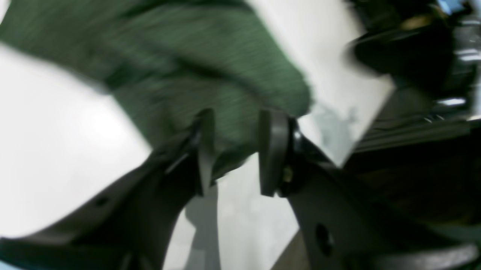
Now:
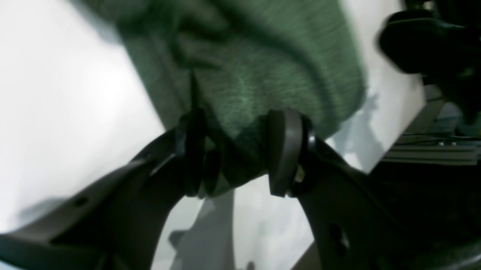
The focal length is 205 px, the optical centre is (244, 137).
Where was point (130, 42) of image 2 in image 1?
[116, 91]
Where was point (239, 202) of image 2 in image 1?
[224, 197]
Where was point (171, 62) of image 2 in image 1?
[149, 98]
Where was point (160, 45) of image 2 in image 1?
[139, 88]
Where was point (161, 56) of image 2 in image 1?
[141, 96]
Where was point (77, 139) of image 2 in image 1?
[90, 164]
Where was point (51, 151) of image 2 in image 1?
[73, 175]
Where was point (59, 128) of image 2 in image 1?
[76, 158]
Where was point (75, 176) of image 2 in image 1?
[91, 190]
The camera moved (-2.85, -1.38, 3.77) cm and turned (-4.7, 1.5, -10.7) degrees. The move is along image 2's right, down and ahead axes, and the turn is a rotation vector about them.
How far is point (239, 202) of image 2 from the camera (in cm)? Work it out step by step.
Same point in image 1: (224, 197)
Lens distortion: small
Corrected for the turn = (224, 197) rotated by (4.7, -1.5, 10.7) degrees = (210, 174)
Parallax in x = 210 - 239 = -29 px
Pixels from centre = 210 - 244 = -34 px
Depth = (focal length × move right - pixels from centre × move ahead) / parallax = (205 × (-2.85) - (-34) × 3.77) / (-29) = (-584.25 - (-128.18)) / (-29) = -456.07 / (-29) = 15.7 cm
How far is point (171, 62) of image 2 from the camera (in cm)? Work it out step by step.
Same point in image 1: (149, 98)
Lens distortion: small
Corrected for the turn = (149, 98) rotated by (4.7, -1.5, 10.7) degrees = (151, 62)
Parallax in x = 151 - 171 = -20 px
Pixels from centre = 151 - 244 = -93 px
Depth = (focal length × move right - pixels from centre × move ahead) / parallax = (205 × (-2.85) - (-93) × 3.77) / (-20) = (-584.25 - (-350.61)) / (-20) = -233.64 / (-20) = 11.7 cm
